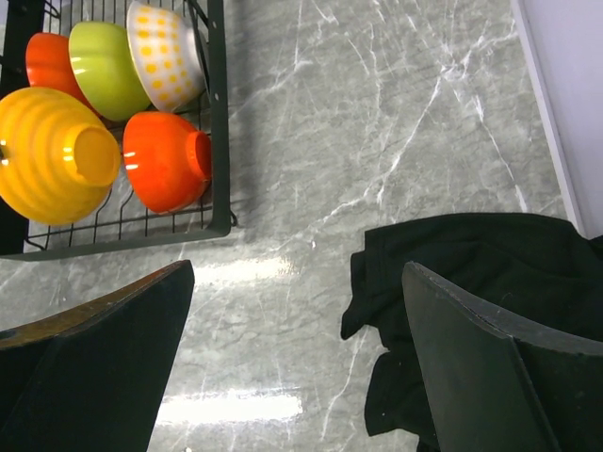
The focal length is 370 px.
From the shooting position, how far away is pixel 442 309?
0.107 metres

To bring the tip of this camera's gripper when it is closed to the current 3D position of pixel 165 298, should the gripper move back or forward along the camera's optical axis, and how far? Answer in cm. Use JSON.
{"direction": "back", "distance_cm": 2.8}

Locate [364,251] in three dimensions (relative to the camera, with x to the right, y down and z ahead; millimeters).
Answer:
(59, 30, 395)

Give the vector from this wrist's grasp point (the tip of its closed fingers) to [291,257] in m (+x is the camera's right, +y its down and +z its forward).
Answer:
(-0.014, 0.019, 0.269)

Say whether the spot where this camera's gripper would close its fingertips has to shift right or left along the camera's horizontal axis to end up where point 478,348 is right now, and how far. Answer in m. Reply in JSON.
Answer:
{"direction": "right", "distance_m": 0.044}

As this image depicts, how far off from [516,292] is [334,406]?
0.211 m

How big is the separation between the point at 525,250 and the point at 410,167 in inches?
5.58

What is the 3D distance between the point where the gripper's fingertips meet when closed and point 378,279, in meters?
0.232

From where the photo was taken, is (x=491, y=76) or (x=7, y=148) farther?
(x=491, y=76)

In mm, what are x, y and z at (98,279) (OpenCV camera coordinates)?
(-266, 70, 464)

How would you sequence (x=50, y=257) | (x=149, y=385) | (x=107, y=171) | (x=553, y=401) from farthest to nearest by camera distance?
(x=50, y=257), (x=107, y=171), (x=149, y=385), (x=553, y=401)

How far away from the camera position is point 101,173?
1.101 ft

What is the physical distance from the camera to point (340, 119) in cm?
43.7

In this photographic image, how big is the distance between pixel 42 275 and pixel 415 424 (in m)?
0.486

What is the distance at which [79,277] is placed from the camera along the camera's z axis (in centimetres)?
46.9

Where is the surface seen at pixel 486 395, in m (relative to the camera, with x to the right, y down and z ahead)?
(0.039, 0.038, 0.081)

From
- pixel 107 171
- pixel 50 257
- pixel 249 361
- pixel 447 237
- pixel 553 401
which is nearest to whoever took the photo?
pixel 553 401

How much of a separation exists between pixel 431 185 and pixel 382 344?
0.178 m

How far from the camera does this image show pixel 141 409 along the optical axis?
105 mm

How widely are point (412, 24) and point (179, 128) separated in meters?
0.300

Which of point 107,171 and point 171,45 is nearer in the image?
point 107,171

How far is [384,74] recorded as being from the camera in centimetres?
43.6

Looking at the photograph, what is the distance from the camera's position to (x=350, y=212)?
16.30 inches

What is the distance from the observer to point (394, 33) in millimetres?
444

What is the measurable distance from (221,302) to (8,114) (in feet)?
0.861

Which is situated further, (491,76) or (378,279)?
(491,76)

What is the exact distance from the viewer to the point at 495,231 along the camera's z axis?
0.364 m
